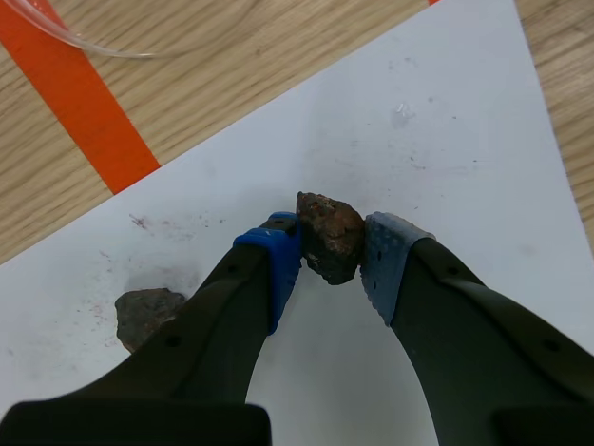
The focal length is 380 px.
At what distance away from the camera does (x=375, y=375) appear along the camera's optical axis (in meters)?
0.151

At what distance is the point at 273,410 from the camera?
15.7 cm

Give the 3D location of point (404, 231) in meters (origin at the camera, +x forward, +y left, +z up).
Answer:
(0.117, -0.034, -0.003)

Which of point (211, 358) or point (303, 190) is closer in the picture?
point (211, 358)

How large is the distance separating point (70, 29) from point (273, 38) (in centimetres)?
5.9

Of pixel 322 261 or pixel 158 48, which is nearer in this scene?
pixel 158 48

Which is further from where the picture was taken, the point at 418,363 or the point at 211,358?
the point at 418,363

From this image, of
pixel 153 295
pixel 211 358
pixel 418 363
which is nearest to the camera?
pixel 211 358

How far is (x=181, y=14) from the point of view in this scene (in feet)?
0.358

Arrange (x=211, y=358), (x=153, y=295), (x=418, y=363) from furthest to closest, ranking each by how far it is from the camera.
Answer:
1. (x=153, y=295)
2. (x=418, y=363)
3. (x=211, y=358)

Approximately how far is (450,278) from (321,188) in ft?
0.164

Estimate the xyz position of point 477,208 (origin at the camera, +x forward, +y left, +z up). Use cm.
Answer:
(12.8, -6.2, 0.5)

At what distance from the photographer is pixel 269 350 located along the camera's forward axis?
14.7 cm

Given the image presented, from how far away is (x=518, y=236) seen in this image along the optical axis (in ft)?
0.429

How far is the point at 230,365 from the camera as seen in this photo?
9.3cm

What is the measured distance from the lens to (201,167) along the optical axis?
0.124 meters

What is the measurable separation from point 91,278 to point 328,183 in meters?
0.094

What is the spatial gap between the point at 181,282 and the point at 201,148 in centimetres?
5.0

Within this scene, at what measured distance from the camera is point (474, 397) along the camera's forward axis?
0.085m

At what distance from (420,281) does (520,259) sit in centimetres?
5.4

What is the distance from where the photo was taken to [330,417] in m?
0.159

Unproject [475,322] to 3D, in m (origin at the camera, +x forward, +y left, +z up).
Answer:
(0.083, -0.041, -0.023)

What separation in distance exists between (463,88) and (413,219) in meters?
0.044
